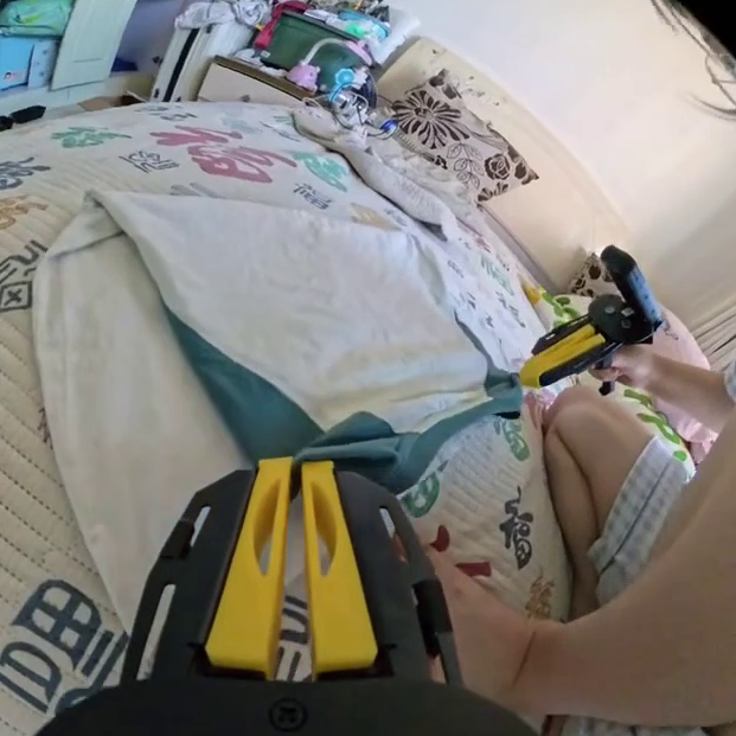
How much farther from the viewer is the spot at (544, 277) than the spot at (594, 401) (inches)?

Measured from the camera, the spot at (544, 277) sits behind the spot at (594, 401) by 46in.

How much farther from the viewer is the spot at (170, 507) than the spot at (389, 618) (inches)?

Measured from the camera, the spot at (170, 507) sits behind the spot at (389, 618) by 3in.

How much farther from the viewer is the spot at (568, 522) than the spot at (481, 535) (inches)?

Measured from the camera, the spot at (568, 522) sits behind the spot at (481, 535) by 6in.

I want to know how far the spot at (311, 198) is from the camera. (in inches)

The camera sees the spot at (311, 198) at a depth of 18in.

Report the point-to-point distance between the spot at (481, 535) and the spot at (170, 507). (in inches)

The Euclidean distance from the spot at (481, 535) to the spot at (170, 507) measures 11in.

